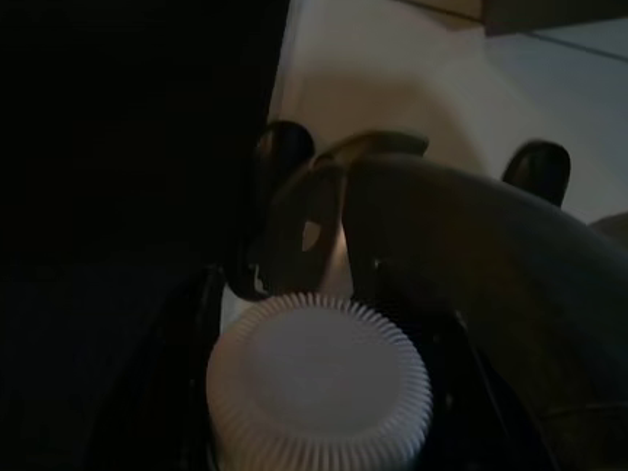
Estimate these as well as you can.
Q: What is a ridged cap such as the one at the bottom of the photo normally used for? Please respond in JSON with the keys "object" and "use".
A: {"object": "ridged cap", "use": "closing and sealing a container"}
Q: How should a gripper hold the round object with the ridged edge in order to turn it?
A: Firmly, by its ridged sides.
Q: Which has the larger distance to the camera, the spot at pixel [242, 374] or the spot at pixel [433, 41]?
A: the spot at pixel [433, 41]
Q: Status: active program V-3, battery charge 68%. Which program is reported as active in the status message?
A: The active program is V-3.
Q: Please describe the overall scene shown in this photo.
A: The scene is dimly lit, with a very dark area filling the left side and a pale surface visible towards the top. A round, whitish cap with a ridged edge is prominent at the bottom. Dark, curved shapes lie beyond it, and a large, smooth, dark form extends to the right.
